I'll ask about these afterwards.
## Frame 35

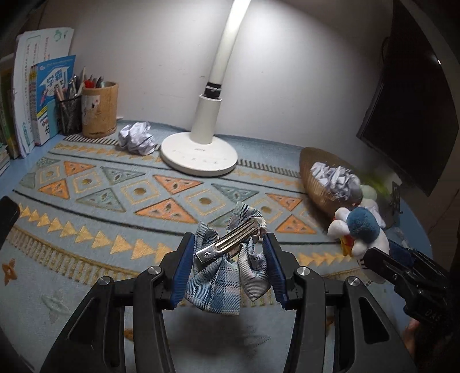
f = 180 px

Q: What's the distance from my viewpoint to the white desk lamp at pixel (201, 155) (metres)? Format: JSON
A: {"result_m": 0.329}
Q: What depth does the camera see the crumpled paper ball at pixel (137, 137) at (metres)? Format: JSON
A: {"result_m": 0.281}
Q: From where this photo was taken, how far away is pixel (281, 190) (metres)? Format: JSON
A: {"result_m": 0.341}
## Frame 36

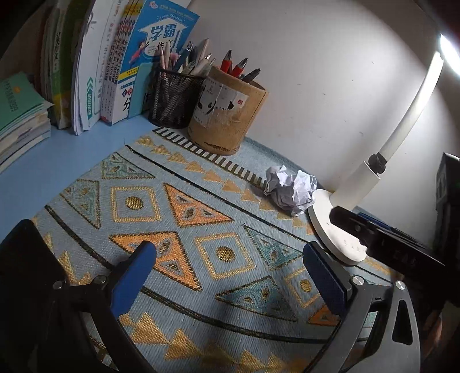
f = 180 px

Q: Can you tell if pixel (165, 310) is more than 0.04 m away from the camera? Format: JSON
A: {"result": true}
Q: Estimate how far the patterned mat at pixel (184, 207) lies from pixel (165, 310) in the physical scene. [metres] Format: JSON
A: {"result_m": 0.103}
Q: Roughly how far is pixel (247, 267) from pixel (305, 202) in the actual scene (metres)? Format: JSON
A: {"result_m": 0.118}
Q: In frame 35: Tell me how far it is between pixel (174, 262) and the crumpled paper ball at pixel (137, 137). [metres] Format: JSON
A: {"result_m": 0.275}
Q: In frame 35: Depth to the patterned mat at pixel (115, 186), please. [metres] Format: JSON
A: {"result_m": 0.230}
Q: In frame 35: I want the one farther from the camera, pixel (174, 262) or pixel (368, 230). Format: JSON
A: {"result": "pixel (368, 230)"}
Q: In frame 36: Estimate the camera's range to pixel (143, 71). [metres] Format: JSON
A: {"result_m": 0.205}
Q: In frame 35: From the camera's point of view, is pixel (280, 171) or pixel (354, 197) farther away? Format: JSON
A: {"result": "pixel (280, 171)"}
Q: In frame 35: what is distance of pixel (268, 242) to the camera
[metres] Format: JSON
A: {"result_m": 0.105}
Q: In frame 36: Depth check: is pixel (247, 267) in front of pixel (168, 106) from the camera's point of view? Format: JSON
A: {"result": true}
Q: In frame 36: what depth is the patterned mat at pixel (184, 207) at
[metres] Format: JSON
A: {"result_m": 0.177}
